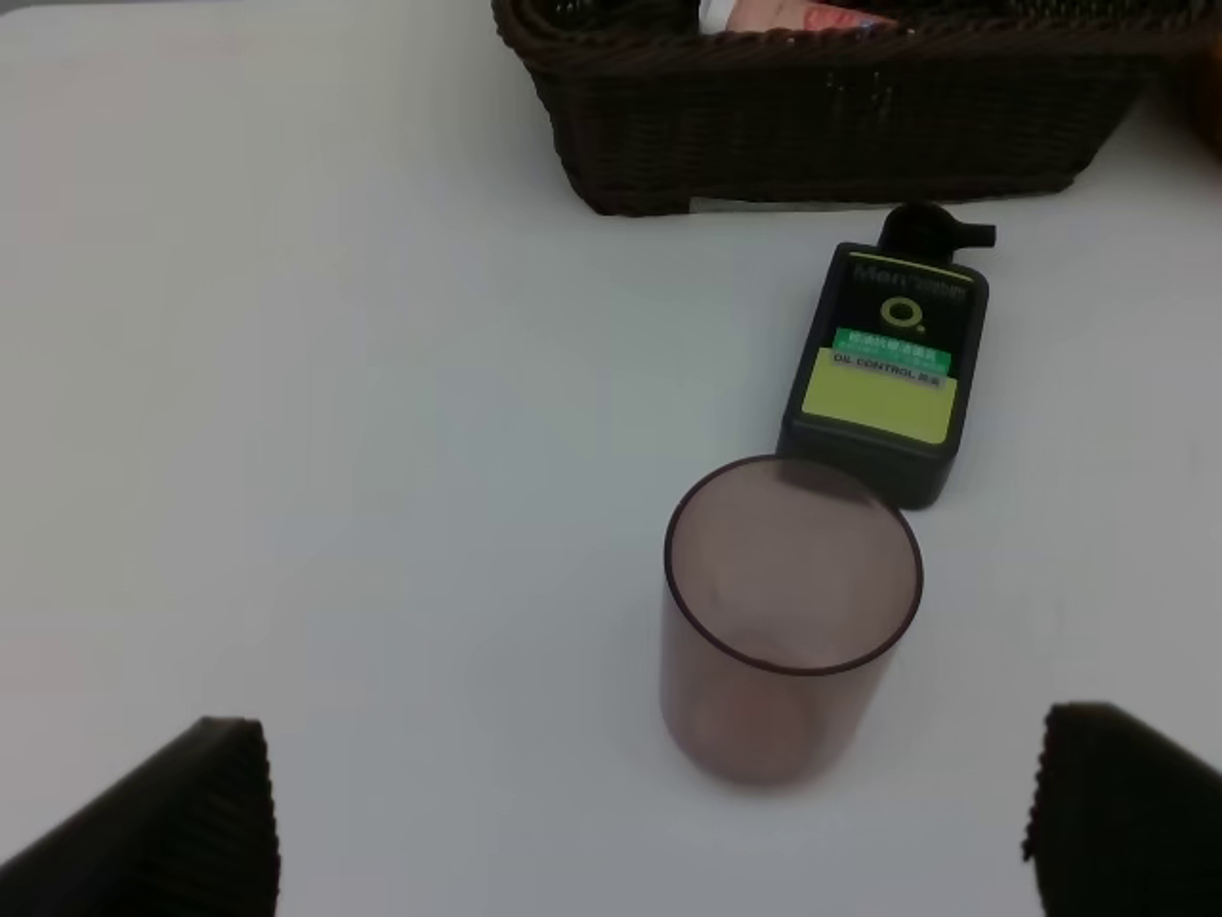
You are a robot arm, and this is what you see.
How much jaw opening does the cup near x=795, y=574 require? In m, please. Roughly is fine.
Answer:
Edge to edge, the cup near x=795, y=574 spans 0.06 m.
Is the dark basket near x=974, y=100 or is the cup near x=795, y=574 the farther one from the camera?
Answer:
In terms of distance to the camera, between the dark basket near x=974, y=100 and the cup near x=795, y=574 the larger belongs to the dark basket.
Now find how far the cup near x=795, y=574 is from the dark basket near x=974, y=100. In m, please. Roughly is fine.
Answer:
In the real scene, the dark basket near x=974, y=100 and the cup near x=795, y=574 are separated by 0.24 m, point to point.
